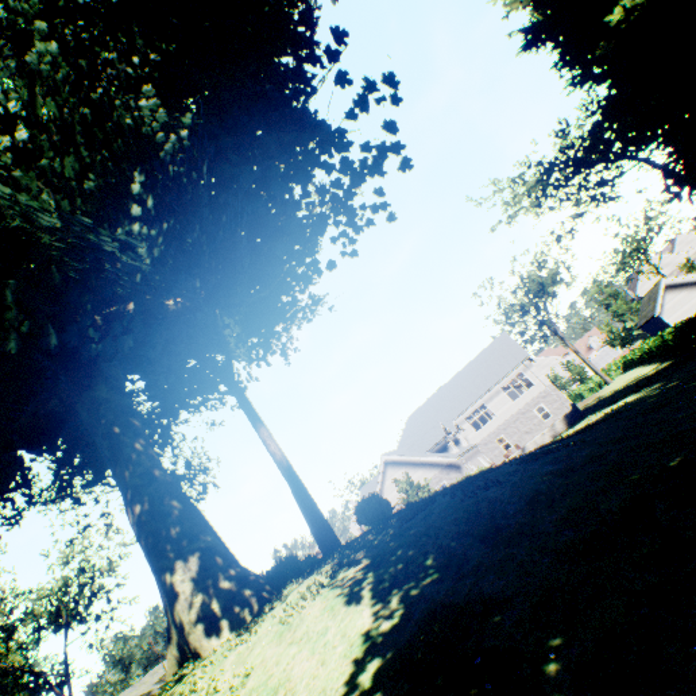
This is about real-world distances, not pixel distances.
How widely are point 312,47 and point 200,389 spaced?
23436mm

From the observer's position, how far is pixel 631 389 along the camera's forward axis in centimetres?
3390

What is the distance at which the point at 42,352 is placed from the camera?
516 inches

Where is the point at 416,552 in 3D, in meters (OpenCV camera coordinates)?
(1.48, 4.50, 9.30)

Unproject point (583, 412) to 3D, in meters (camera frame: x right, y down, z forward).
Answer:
(19.78, 5.51, 36.92)

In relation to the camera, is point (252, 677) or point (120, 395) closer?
point (252, 677)

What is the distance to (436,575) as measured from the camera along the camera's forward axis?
806cm

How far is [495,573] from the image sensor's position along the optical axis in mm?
6839

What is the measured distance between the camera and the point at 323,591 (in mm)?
10374

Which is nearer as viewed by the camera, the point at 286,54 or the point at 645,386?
the point at 286,54

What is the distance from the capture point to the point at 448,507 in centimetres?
1065

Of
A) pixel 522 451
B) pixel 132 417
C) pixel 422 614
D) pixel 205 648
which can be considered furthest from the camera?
pixel 522 451

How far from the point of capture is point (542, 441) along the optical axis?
3486 centimetres

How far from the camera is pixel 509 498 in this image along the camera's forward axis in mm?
9645

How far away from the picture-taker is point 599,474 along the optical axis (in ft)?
28.3

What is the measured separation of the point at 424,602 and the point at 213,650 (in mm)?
7578

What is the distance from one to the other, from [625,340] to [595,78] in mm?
49241

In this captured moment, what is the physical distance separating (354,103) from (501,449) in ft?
131

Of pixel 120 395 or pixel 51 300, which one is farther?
pixel 51 300

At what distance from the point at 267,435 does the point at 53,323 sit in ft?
29.6

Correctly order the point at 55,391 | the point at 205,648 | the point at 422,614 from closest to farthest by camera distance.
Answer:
the point at 422,614
the point at 205,648
the point at 55,391

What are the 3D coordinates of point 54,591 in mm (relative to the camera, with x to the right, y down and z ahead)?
(-32193, 26751, 44710)

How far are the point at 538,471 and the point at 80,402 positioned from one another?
49.9 feet
